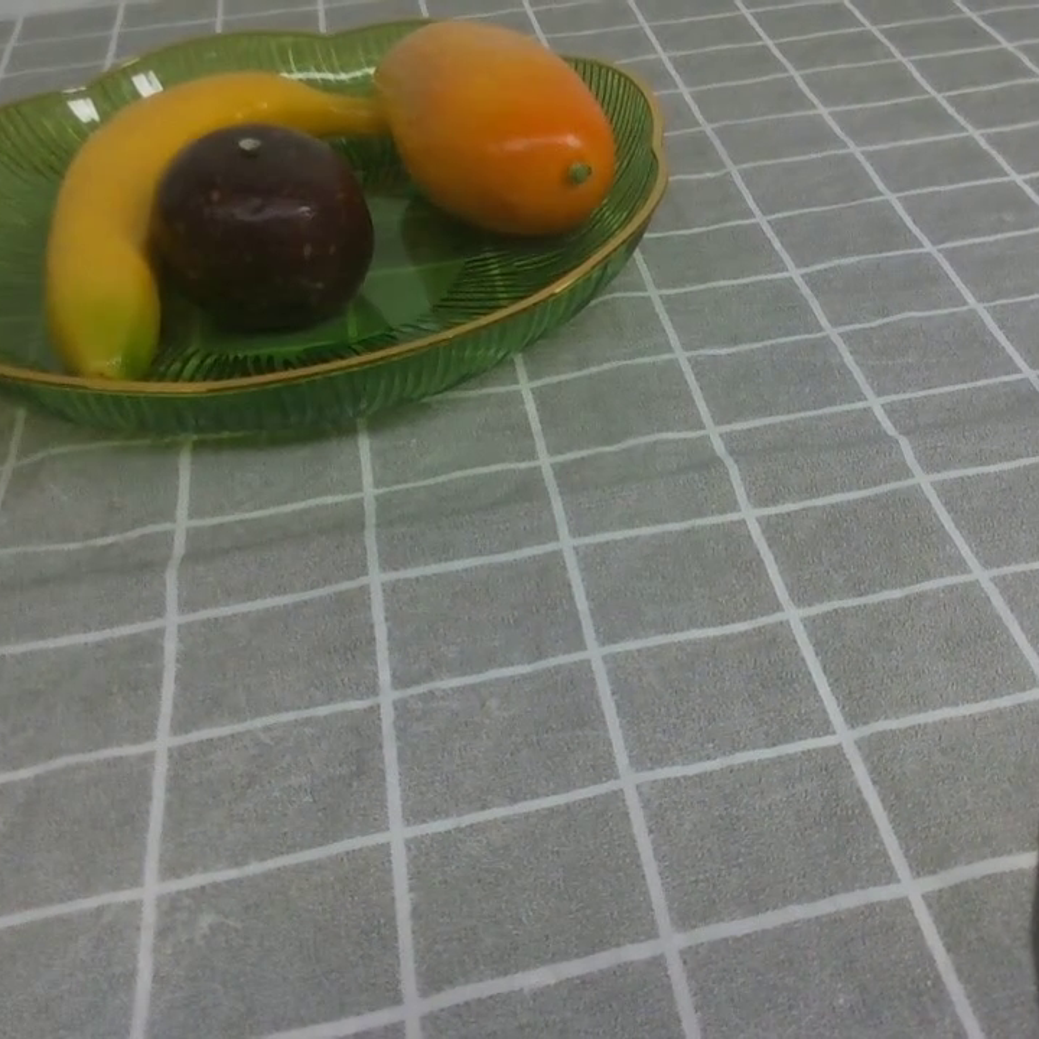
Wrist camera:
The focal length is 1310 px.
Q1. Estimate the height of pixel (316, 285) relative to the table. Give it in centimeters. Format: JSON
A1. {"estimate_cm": 2.1}

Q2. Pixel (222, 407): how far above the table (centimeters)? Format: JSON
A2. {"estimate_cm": 2.3}

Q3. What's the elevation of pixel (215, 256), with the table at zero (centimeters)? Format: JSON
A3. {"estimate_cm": 3.3}

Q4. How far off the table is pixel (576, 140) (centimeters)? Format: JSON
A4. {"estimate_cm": 4.7}

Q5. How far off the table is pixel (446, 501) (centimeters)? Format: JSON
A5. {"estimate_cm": 0.0}

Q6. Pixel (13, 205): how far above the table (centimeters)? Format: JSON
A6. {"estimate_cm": 2.4}

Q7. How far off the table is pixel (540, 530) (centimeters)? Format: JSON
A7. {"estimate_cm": 0.0}

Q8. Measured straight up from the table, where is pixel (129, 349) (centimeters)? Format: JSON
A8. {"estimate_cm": 1.9}

